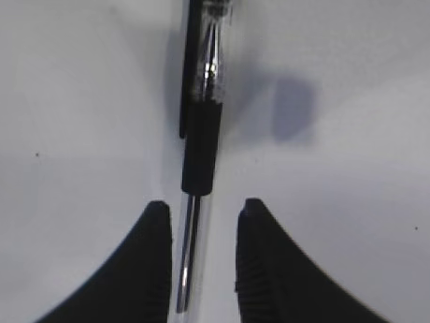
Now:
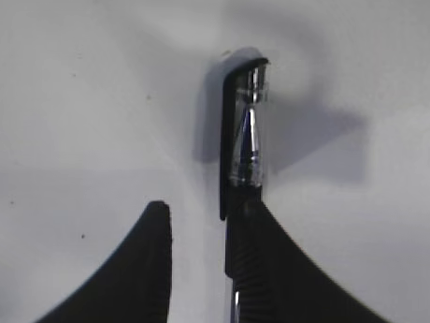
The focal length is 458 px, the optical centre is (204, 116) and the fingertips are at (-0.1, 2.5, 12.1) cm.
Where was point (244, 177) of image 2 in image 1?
[206, 92]
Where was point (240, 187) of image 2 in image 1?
[202, 102]
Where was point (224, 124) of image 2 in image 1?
[189, 41]
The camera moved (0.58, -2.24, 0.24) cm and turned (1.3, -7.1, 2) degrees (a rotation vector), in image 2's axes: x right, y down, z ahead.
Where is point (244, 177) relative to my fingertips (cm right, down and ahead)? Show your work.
Same point in image 1: (206, 92)
Lens distortion: small
Corrected for the turn = (206, 92) rotated by (-1.3, 7.1, -2) degrees = (262, 101)
Disparity in y = 101 − 177 = -76 px
Pixels from centre = 101 − 116 = -15 px
Depth = (focal length × move down − pixels from centre × move ahead) ÷ disparity = (458 × (-2.24) − (-15) × 0.24) ÷ (-76) = (-1025.92 − (-3.6)) ÷ (-76) = -1022.32 ÷ (-76) = 13.5 cm
Right of the camera = (x − centre x) × depth ÷ focal length = (244 − 204) × 13.5 ÷ 458 = 1.2 cm
Down from the camera = (y − centre y) × depth ÷ focal length = (177 − 116) × 13.5 ÷ 458 = 1.8 cm
Offset = (right, down, depth) − fingertips = (1.2, 1.8, 13.5) − (-0.1, 2.5, 12.1) = (1.3, -0.7, 1.4) cm
Is that point where the fingertips would close? no
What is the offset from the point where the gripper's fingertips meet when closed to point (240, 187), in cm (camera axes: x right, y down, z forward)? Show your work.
Same point in image 1: (202, 102)
Lens distortion: small
Corrected for the turn = (202, 102) rotated by (-1.3, 7.1, -2) degrees = (259, 111)
Disparity in y = 111 − 187 = -76 px
Pixels from centre = 111 − 116 = -5 px
Depth = (focal length × move down − pixels from centre × move ahead) ÷ disparity = (458 × (-2.24) − (-5) × 0.24) ÷ (-76) = (-1025.92 − (-1.2)) ÷ (-76) = -1024.72 ÷ (-76) = 13.5 cm
Right of the camera = (x − centre x) × depth ÷ focal length = (240 − 204) × 13.5 ÷ 458 = 1.1 cm
Down from the camera = (y − centre y) × depth ÷ focal length = (187 − 116) × 13.5 ÷ 458 = 2.1 cm
Offset = (right, down, depth) − fingertips = (1.1, 2.1, 13.5) − (-0.1, 2.5, 12.1) = (1.2, -0.4, 1.4) cm
Is that point where the fingertips would close? no
